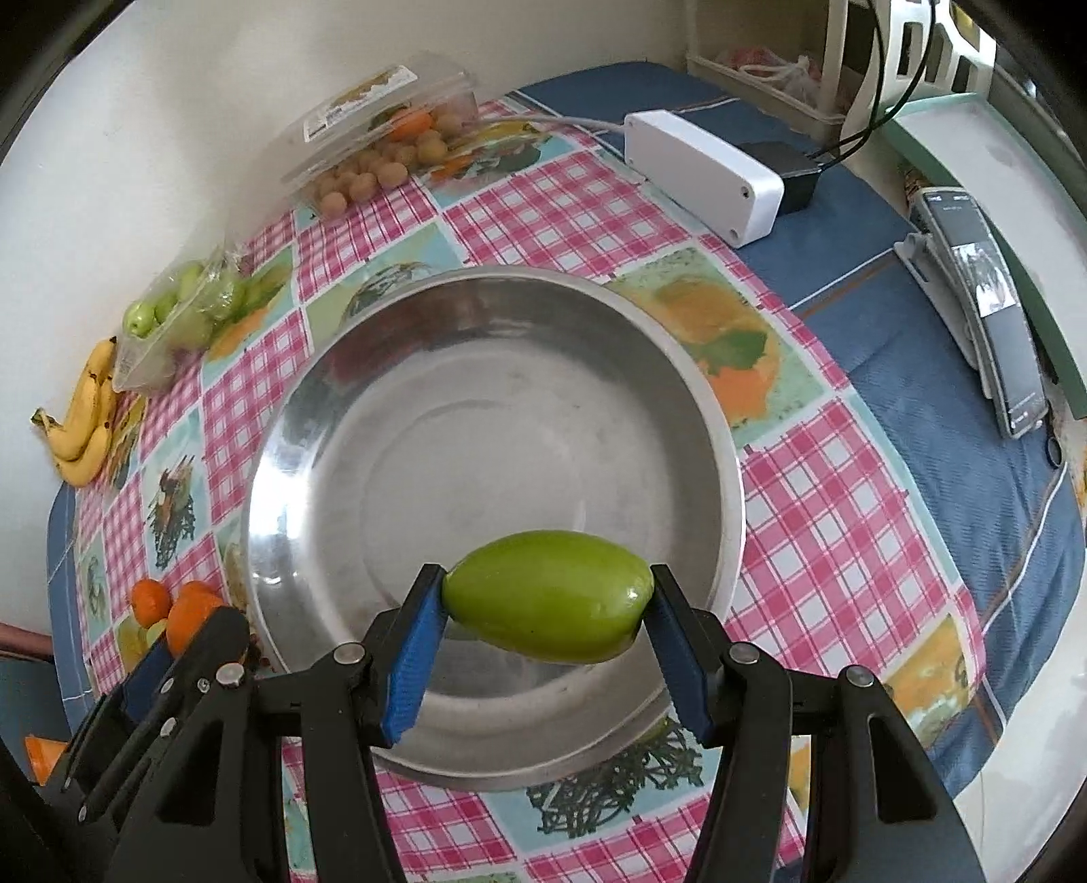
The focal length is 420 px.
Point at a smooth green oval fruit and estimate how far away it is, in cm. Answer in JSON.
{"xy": [552, 596], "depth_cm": 9.4}
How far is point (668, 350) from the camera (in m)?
0.153
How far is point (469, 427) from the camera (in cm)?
19.8
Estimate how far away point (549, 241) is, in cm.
22.3
